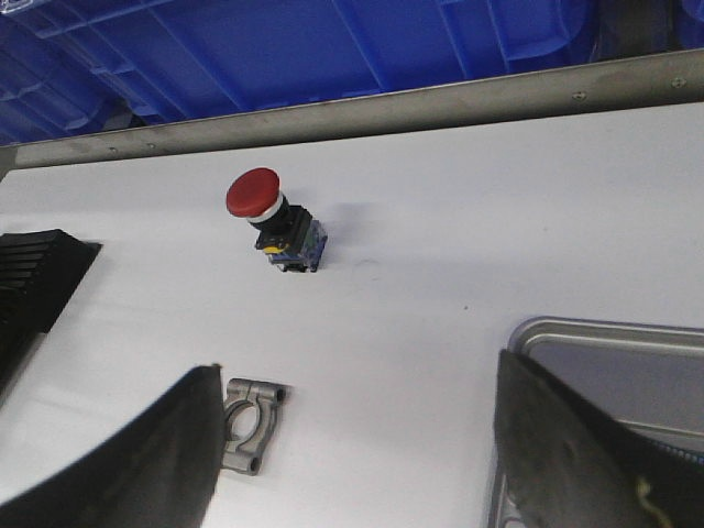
What distance separates point (78, 420) from the camera, in centimeters? Just the number.
39.8

Point (41, 287) — depth, in centimeters? Just the number.
47.1

From where this photo was taken, how far away is point (112, 416), in centimeters? Just the number.
38.7

how far away is point (50, 85) from the camera in this shot
(Unit: centimeters) Just the number.
53.2

point (607, 292) or point (234, 380) nearer to camera
point (607, 292)

What's the z-distance of point (75, 237) from the camera, in centimeters? Just the number.
54.3

